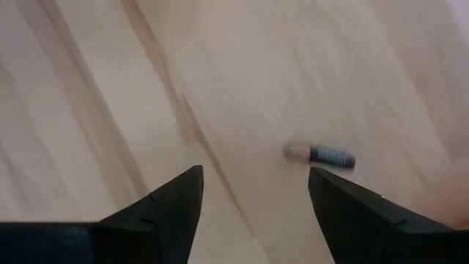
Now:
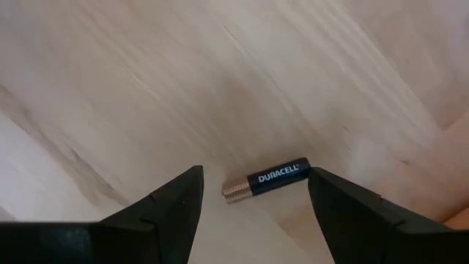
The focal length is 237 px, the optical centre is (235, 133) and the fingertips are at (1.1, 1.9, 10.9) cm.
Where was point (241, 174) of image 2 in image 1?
[304, 140]
